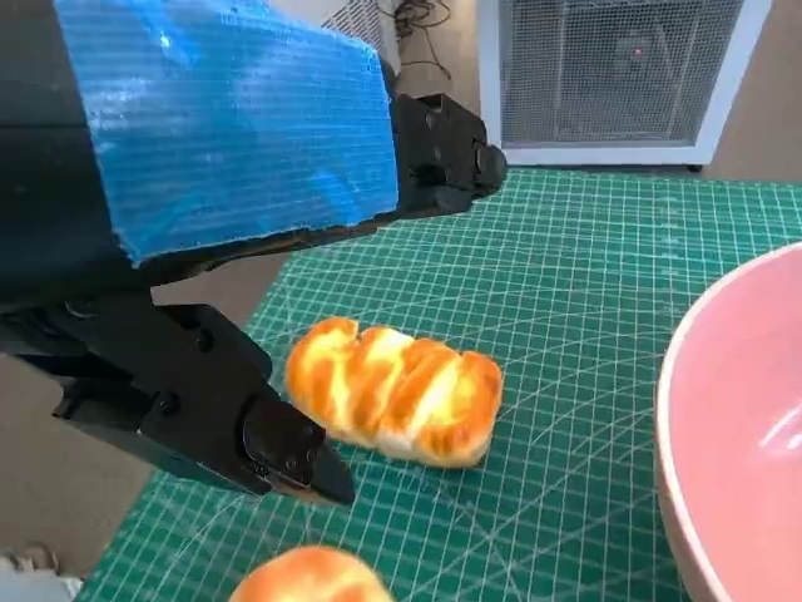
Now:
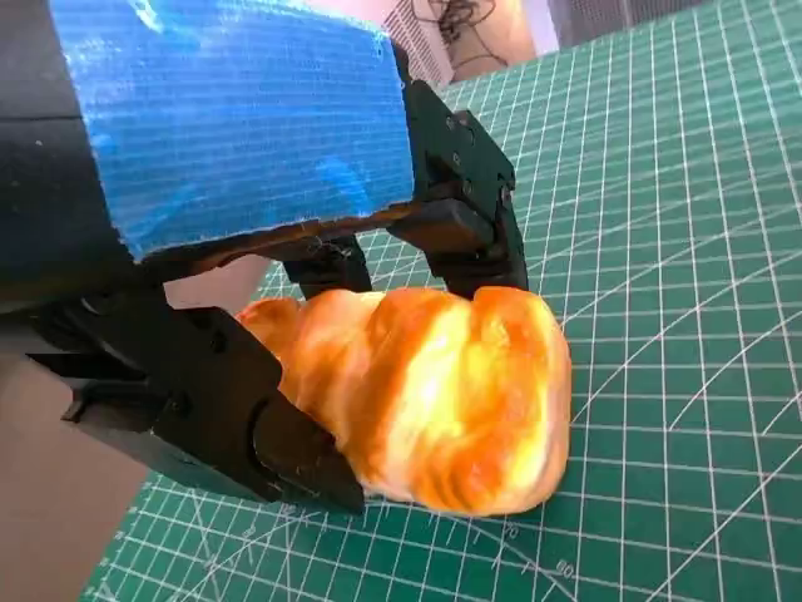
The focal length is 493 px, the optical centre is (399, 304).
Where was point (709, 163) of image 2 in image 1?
[582, 295]
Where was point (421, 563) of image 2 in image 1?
[392, 497]
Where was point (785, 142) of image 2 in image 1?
[620, 295]
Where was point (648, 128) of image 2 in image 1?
[555, 257]
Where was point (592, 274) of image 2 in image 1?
[507, 347]
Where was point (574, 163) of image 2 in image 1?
[508, 266]
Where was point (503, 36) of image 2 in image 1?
[452, 49]
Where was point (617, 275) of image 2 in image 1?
[520, 352]
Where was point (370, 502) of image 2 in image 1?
[361, 461]
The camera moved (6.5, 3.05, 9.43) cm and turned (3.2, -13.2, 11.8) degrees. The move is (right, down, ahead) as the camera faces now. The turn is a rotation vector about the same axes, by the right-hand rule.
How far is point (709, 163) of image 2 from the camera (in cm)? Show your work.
Same point in image 1: (582, 295)
Lens distortion: small
With the camera's turn undone = (582, 295) rotated by (-3.2, 13.2, -11.8) degrees = (721, 269)
Shift in y = 269 - 163 = 106 px
Pixels from centre = 269 - 304 = -35 px
Depth = (focal length · move down - pixels from centre · move ahead) / shift = (493 · 3.05 - (-35) · 9.43) / 106 = (1503.65 - (-330.05)) / 106 = 1833.7 / 106 = 17.3 cm
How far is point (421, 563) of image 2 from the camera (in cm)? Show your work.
Same point in image 1: (392, 497)
Lens distortion: small
With the camera's turn undone = (392, 497) rotated by (-3.2, 13.2, -11.8) degrees = (553, 522)
Shift in x = 553 - 421 = 132 px
Pixels from centre = 553 - 399 = 154 px
Depth = (focal length · move right - pixels from centre · move ahead) / shift = (493 · 6.5 - 154 · 9.43) / 132 = (3204.5 - 1452.22) / 132 = 1752.28 / 132 = 13.3 cm
